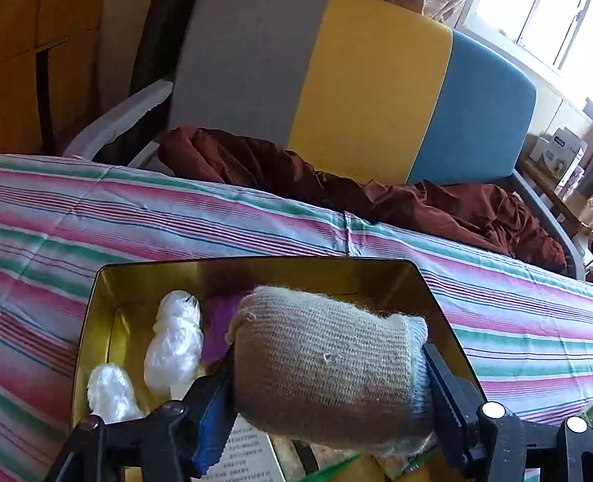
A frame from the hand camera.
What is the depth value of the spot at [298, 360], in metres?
Roughly 0.085 metres.
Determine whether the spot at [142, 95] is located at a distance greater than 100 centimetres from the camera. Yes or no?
no
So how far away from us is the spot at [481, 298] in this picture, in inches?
13.2 inches or so.
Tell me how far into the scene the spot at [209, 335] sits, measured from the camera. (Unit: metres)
The depth is 0.210 metres.
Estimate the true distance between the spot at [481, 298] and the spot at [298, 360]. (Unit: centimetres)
Approximately 34.6 centimetres.
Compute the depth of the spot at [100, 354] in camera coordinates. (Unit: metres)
I'd say 0.183 metres.
